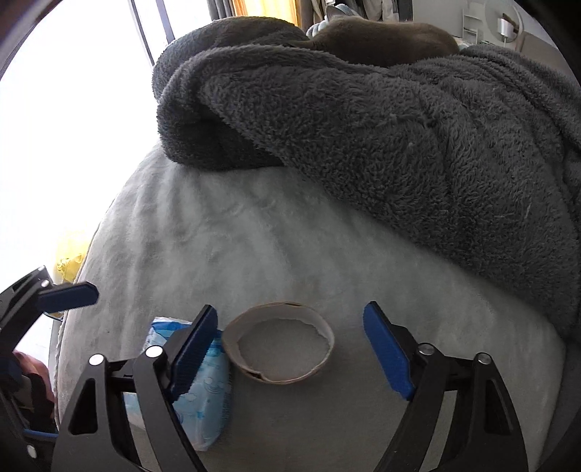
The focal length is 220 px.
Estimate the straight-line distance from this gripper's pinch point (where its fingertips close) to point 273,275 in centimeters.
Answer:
2.5

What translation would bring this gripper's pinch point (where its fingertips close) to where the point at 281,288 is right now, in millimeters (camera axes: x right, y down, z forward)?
(-6, -9, 9)

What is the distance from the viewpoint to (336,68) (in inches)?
4.99

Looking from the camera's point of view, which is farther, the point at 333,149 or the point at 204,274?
the point at 204,274

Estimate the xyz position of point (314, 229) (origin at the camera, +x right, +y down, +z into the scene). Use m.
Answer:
(0.018, -0.012, 0.167)

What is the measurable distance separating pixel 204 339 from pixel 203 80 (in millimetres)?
178

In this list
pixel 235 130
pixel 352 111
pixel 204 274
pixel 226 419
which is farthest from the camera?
pixel 235 130

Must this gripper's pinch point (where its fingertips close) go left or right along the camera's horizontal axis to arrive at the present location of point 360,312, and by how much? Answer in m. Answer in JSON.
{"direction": "right", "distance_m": 0.040}

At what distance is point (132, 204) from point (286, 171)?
0.178 m

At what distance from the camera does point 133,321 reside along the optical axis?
12.4 centimetres

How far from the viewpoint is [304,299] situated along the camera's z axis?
0.132m

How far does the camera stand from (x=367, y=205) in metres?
0.145

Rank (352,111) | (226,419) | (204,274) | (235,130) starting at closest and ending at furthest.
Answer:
(226,419) → (352,111) → (204,274) → (235,130)

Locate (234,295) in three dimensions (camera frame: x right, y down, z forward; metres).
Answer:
(-0.036, 0.032, 0.138)

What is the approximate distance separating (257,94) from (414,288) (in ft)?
0.537

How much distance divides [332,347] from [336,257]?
65mm

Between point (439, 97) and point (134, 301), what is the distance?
0.895 feet

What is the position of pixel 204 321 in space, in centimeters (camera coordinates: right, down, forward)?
(-4.0, 3.6, 9.5)

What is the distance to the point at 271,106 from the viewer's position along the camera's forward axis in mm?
123

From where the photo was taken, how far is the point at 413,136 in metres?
0.107

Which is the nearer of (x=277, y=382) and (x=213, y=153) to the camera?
(x=277, y=382)

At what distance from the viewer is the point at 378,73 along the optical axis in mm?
136

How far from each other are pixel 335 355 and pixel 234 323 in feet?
0.190

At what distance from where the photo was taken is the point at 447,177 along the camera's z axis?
0.107 metres

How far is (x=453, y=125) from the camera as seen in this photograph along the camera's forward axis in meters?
0.101

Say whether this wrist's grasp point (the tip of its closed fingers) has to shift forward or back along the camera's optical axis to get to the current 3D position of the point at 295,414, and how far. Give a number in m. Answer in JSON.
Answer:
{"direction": "back", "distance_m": 0.039}
